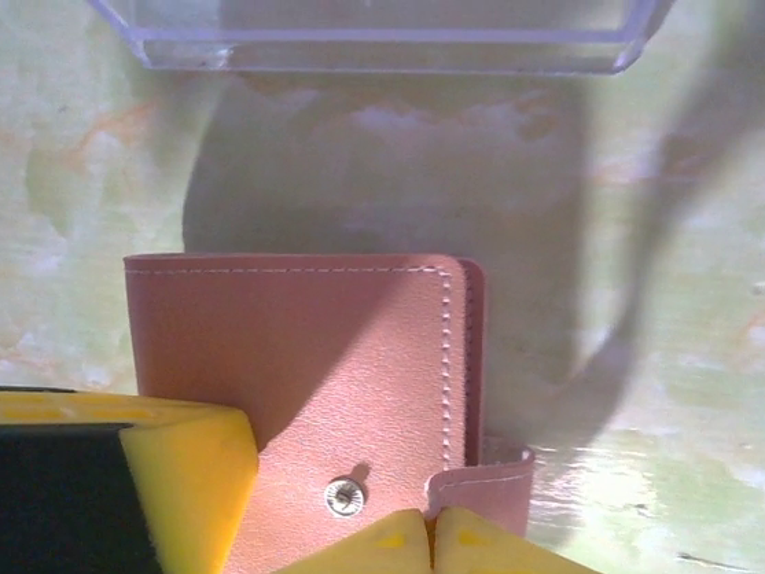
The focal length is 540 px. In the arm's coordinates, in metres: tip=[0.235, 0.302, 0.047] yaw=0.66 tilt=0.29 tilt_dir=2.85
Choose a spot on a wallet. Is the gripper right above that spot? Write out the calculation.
Wallet: at (349, 356)
Spot straight below the gripper: (439, 510)
Offset right in the image: about -0.019 m
Offset up in the image: about 0.028 m
Image right, in the arm's axes = (cos(yaw), sin(yaw)) = (cos(0.66), sin(0.66)) = (0.790, 0.613)
Image up, in the arm's axes = (-sin(yaw), cos(yaw)) = (-0.613, 0.790)
Move = offset right * image right + offset up * image up = -0.019 * (0.790, 0.613) + 0.028 * (-0.613, 0.790) = (-0.032, 0.010) m
Target = tip + move = (0.235, 0.302) + (-0.032, 0.010) = (0.203, 0.312) m
Length of the move = sqrt((-0.032)^2 + 0.010^2) = 0.034 m
Lined up (within 0.02 m)? 0.034 >= 0.02, so no
